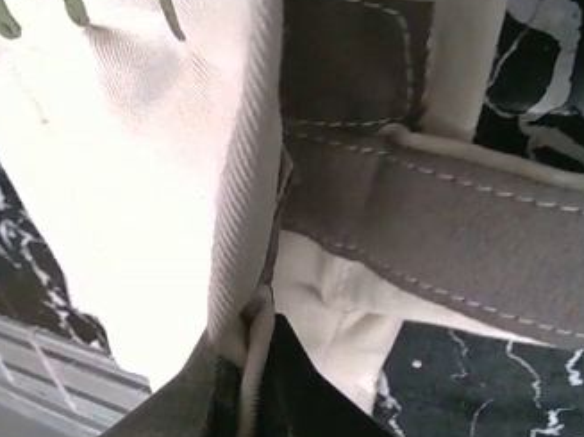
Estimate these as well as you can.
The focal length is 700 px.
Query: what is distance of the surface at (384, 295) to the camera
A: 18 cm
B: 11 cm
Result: A
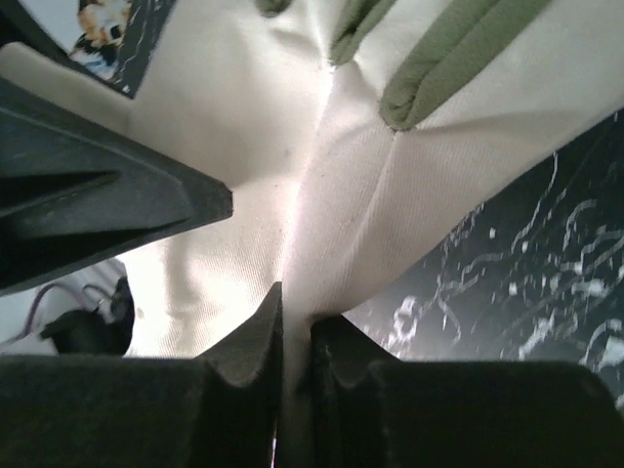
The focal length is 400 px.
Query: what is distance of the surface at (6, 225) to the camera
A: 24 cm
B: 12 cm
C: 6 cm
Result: B
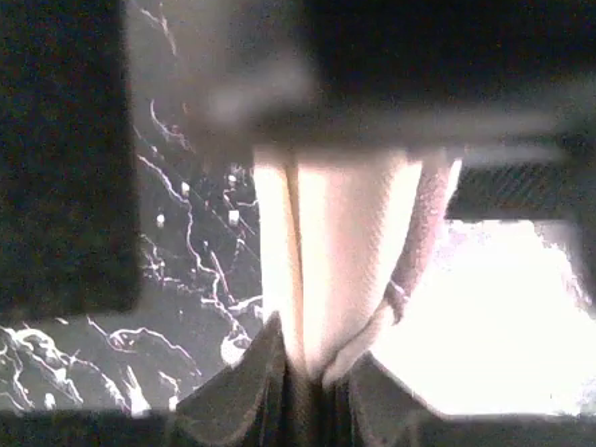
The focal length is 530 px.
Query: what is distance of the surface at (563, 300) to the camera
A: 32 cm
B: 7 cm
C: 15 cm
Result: A
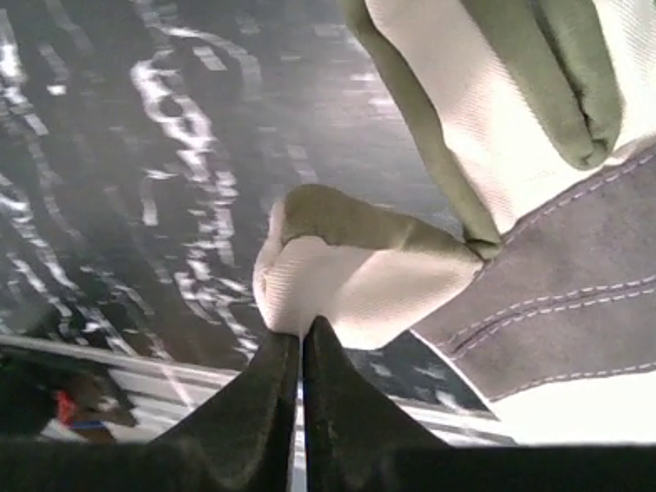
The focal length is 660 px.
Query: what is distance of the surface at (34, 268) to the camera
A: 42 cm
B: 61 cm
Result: A
